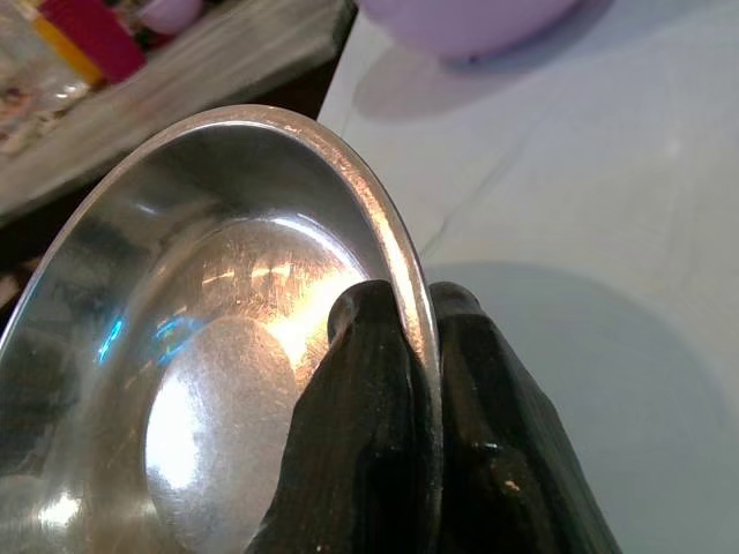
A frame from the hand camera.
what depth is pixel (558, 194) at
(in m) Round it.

Roughly 0.17 metres

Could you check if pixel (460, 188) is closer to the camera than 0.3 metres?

Yes

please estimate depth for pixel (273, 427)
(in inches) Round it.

Roughly 5 inches

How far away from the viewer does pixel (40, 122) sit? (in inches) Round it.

Roughly 36 inches

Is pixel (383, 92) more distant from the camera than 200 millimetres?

Yes

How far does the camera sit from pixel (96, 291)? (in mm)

Roughly 165 millimetres

